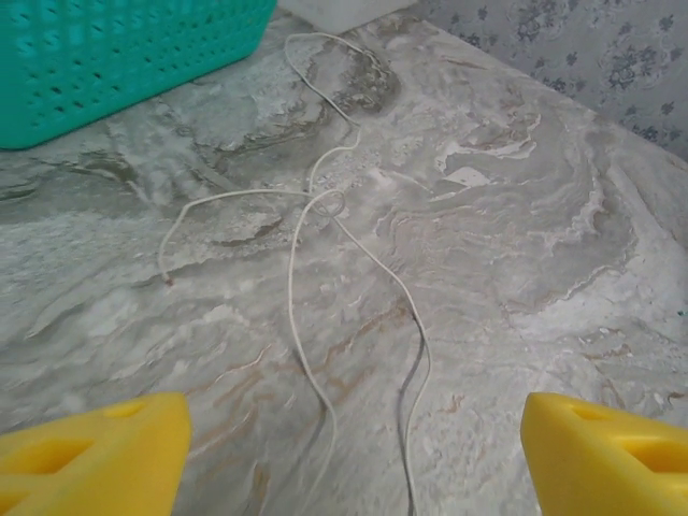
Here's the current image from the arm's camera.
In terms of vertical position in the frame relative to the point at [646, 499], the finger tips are further up.
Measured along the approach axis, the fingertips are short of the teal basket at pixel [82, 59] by 13.8 cm.
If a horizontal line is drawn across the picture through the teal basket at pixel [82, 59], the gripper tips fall below it.
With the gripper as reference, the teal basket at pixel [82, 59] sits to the left.
